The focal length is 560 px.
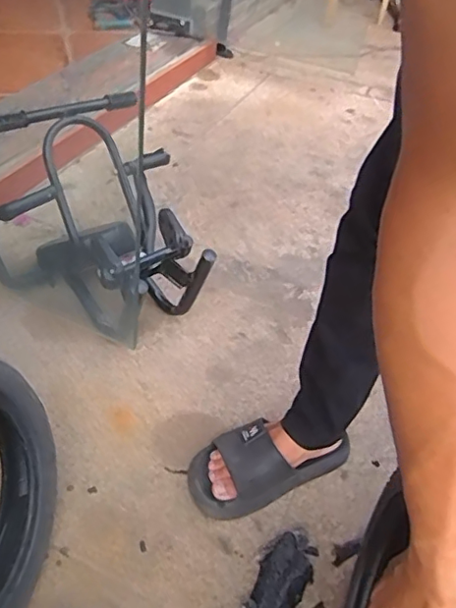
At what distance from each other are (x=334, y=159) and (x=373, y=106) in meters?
0.372

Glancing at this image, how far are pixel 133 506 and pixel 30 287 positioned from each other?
45.4 centimetres

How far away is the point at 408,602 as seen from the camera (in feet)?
1.135

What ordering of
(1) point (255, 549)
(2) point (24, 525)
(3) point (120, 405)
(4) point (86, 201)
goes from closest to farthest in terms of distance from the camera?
1. (2) point (24, 525)
2. (1) point (255, 549)
3. (3) point (120, 405)
4. (4) point (86, 201)

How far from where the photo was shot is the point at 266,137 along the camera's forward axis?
64.34 inches

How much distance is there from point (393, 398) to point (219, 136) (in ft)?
4.589

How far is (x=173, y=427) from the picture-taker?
0.870 m

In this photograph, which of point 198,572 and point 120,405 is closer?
point 198,572

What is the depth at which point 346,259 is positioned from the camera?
0.697 meters

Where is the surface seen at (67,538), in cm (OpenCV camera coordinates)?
(-21.6, 31.3, 72.2)

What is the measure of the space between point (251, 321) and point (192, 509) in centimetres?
39.4

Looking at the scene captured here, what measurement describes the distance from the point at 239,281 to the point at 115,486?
50.5cm

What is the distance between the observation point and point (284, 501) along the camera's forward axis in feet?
2.626

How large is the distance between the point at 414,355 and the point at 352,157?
1393 mm

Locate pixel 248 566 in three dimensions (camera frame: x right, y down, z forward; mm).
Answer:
(24, 345, 727)

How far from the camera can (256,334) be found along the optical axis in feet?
3.399

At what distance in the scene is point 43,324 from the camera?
0.992 meters

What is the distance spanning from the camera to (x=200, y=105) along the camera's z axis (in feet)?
5.565

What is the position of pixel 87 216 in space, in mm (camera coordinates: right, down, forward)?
(-324, -199, 1257)

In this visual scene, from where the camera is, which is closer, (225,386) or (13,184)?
(225,386)

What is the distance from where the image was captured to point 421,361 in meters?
0.281

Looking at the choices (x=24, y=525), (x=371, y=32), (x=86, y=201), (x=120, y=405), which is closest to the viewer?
(x=24, y=525)

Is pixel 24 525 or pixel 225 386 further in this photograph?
pixel 225 386
